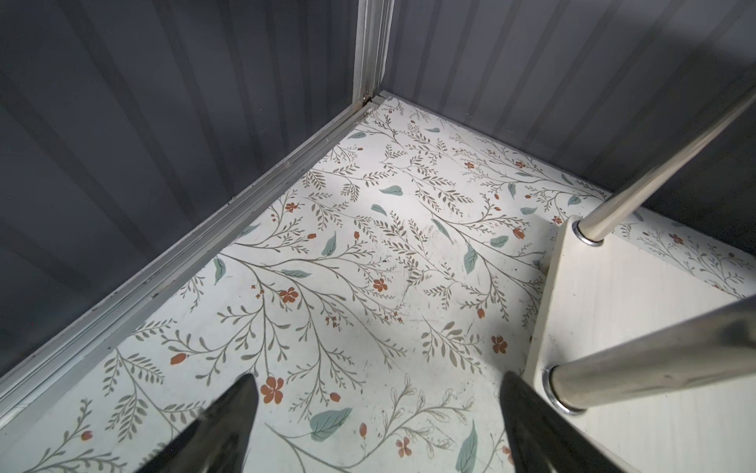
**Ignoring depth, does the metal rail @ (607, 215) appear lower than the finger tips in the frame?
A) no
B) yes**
A

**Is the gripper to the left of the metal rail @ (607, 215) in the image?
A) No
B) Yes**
B

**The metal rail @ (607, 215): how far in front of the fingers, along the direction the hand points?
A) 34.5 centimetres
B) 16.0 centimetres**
B

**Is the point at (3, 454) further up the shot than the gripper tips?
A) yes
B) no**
B

